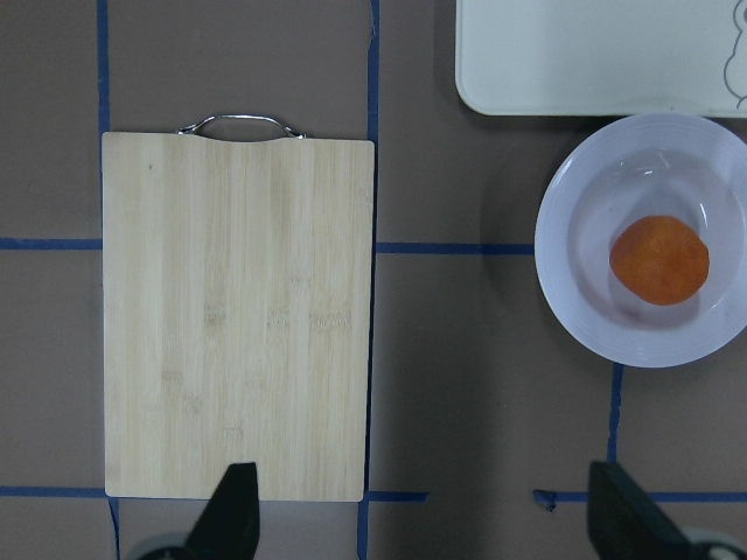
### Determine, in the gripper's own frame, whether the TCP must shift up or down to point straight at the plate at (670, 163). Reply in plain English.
Move up.

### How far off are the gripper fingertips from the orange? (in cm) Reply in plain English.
Around 36.6cm, I'd say.

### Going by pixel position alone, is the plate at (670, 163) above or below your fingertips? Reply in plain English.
The plate at (670, 163) appears above the fingertips in the 2D image.

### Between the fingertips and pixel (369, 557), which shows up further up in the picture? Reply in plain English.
In the picture, the fingertips appear further up.

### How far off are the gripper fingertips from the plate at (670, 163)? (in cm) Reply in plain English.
Around 44.1cm, I'd say.

